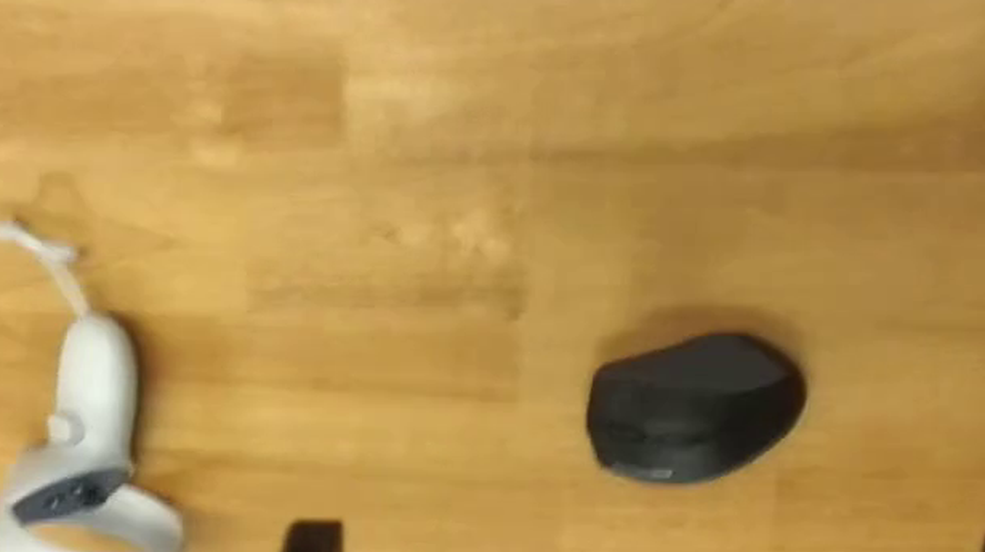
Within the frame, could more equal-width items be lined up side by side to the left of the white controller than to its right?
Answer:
no
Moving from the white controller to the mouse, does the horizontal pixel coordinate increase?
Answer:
yes
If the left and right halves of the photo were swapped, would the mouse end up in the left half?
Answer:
yes
